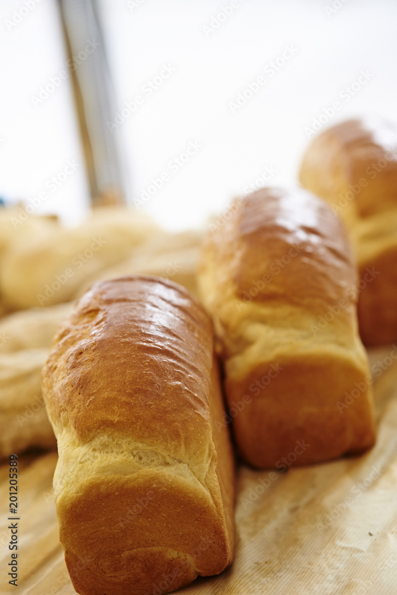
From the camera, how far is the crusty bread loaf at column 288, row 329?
50.6 centimetres.
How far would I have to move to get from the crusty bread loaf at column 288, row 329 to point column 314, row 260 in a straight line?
5.0 centimetres.
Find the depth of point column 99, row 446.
42.2 centimetres.
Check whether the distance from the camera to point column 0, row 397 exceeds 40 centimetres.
Yes.
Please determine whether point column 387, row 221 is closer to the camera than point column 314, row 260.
No.
